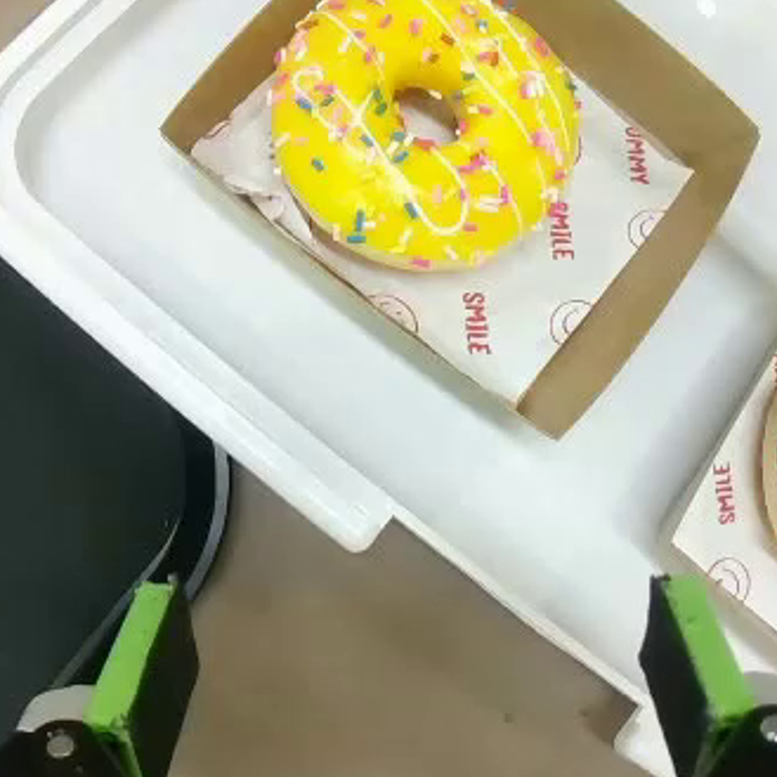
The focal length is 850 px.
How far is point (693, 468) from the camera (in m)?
0.270
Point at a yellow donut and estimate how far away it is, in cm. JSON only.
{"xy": [414, 204], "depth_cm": 23.6}
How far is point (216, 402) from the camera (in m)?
0.235
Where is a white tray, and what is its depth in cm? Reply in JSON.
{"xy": [234, 329], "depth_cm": 25.6}
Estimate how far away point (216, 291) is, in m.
0.257
